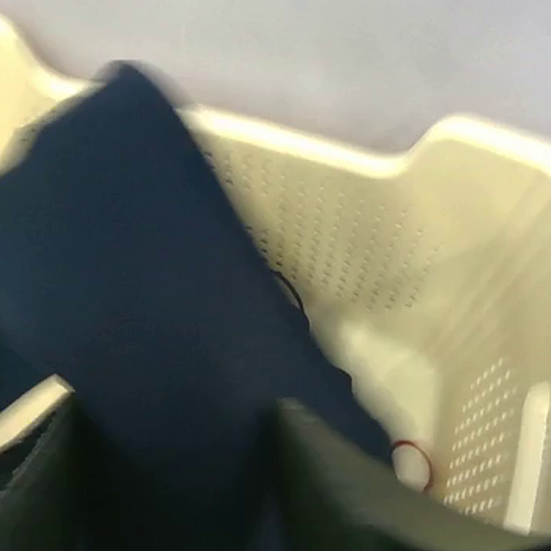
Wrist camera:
(1) Where in the image can you see the basket?
Solution: x=496, y=261
